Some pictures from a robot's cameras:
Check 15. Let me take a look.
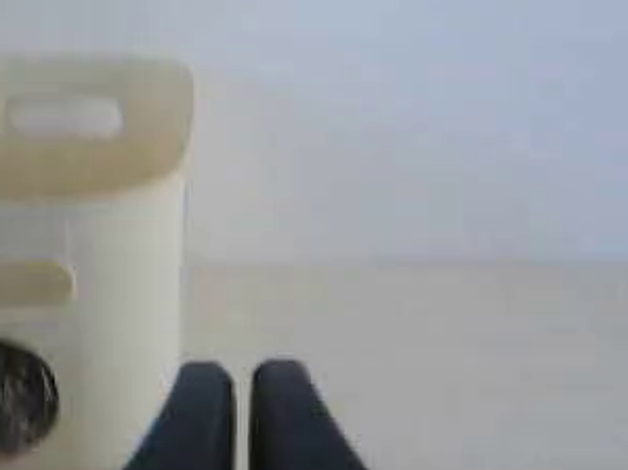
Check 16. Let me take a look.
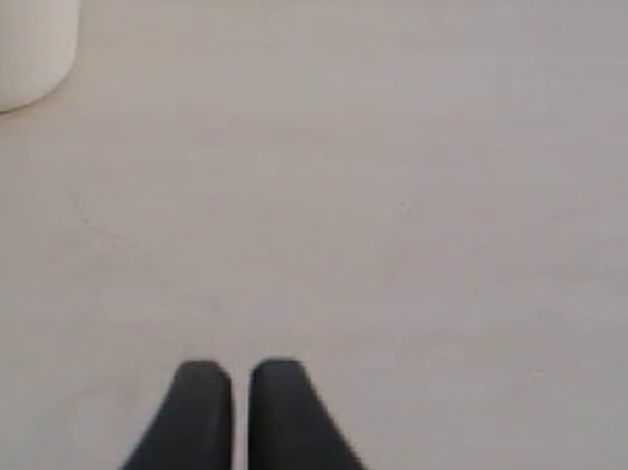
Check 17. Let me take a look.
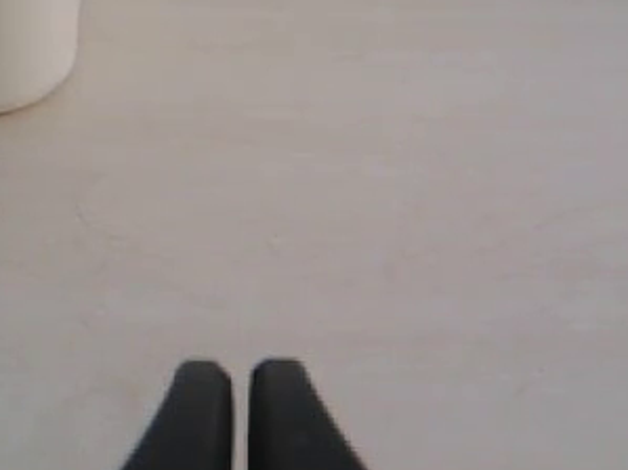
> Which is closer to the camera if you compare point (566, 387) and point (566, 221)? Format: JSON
{"result": "point (566, 387)"}
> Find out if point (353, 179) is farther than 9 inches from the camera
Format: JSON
{"result": true}
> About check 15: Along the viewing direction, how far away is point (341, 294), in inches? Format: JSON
{"result_in": 27.1}
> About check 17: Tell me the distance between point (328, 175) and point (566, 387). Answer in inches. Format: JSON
{"result_in": 5.5}
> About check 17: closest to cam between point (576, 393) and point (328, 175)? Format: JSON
{"result": "point (576, 393)"}
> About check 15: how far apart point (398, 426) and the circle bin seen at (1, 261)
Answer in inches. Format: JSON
{"result_in": 9.0}
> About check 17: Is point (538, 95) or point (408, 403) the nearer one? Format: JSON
{"result": "point (408, 403)"}
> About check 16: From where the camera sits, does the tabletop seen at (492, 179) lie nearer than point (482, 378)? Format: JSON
{"result": false}
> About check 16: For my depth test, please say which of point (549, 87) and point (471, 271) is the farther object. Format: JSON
{"result": "point (549, 87)"}
